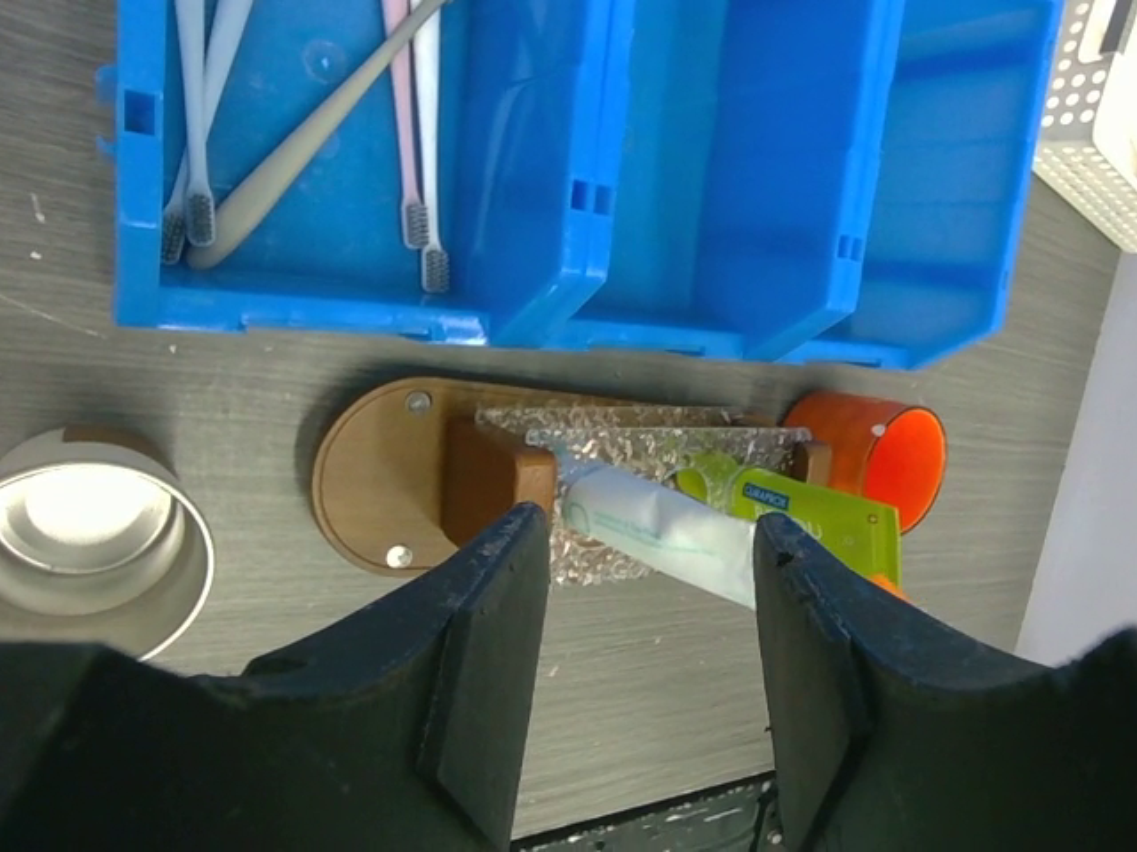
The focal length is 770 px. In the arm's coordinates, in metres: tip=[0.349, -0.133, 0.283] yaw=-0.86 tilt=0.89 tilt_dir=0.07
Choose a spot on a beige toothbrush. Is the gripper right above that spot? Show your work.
Beige toothbrush: pixel (254, 196)
Where the gripper would land: (315, 378)
Error right in the image ≈ -0.022 m
Error up in the image ≈ 0.081 m
Image right, in the arm's axes = (cos(yaw), sin(yaw)) = (cos(-0.86), sin(-0.86)) = (0.652, -0.758)
Image up, in the arm's axes = (-sin(yaw), cos(yaw)) = (0.758, 0.652)
Move = error right × image right + error up × image up = -0.022 × (0.652, -0.758) + 0.081 × (0.758, 0.652) = (0.047, 0.069) m
New position = tip + move = (0.349, -0.133) + (0.047, 0.069) = (0.396, -0.064) m
Distance to move = √(0.047² + 0.069²) = 0.083 m
Lined up (within 0.02 m)? 0.083 ≥ 0.02, so no
